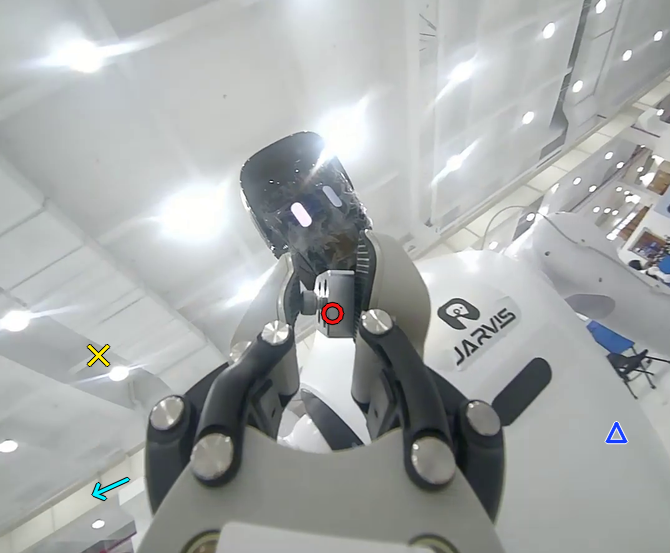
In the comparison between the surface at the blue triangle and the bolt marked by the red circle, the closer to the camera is the bolt marked by the red circle.
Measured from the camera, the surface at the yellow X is 4.59m away.
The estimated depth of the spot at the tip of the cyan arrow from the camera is 4.67m.
